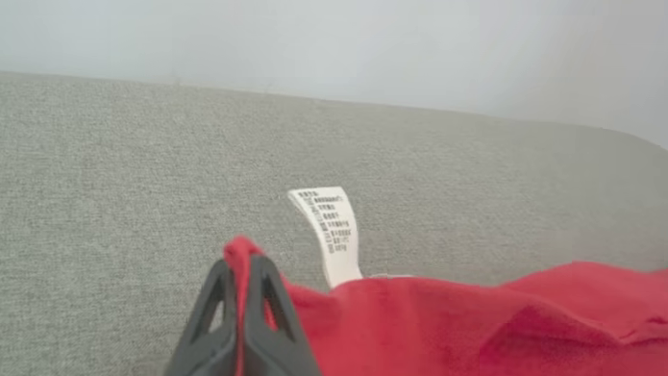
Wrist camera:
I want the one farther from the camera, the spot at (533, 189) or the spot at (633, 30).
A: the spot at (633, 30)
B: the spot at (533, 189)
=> A: the spot at (633, 30)
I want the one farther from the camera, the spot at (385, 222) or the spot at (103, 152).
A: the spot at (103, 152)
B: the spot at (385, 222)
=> B: the spot at (385, 222)
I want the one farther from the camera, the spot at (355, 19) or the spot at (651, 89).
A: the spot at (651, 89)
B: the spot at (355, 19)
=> A: the spot at (651, 89)
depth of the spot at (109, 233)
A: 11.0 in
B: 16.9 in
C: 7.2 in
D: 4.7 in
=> C: 7.2 in
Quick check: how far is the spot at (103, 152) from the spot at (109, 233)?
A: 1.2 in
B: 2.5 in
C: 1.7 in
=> B: 2.5 in
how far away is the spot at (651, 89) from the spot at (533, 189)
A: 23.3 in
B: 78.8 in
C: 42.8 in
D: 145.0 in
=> A: 23.3 in
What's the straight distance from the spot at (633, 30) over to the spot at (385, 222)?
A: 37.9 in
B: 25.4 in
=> B: 25.4 in
